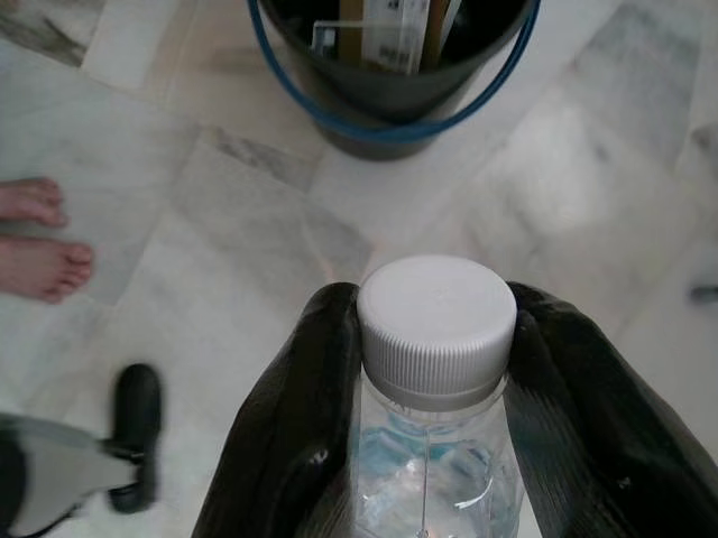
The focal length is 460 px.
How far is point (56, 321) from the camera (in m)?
0.67
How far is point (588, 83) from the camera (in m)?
0.71
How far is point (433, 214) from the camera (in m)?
0.69
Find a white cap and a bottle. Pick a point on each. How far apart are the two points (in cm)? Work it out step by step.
White cap: at (438, 314), depth ≈ 8.1 cm
Bottle: at (434, 470), depth ≈ 9.7 cm
Gap across the image ≈ 3.5 cm
Depth gap = 9.7 - 8.1 = 1.6 cm
Distance = sqrt(gap across the image^2 + depth gap^2) = sqrt(3.5^2 + 1.6^2) = 3.8 cm
